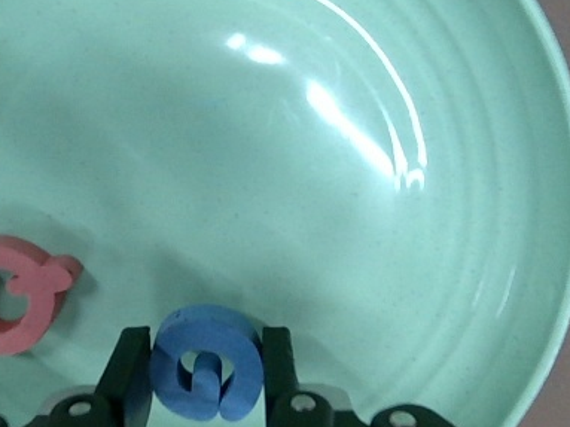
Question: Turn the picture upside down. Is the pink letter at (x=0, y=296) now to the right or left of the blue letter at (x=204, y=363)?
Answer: right

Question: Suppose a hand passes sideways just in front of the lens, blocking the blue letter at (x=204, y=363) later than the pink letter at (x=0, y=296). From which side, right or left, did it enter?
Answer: left

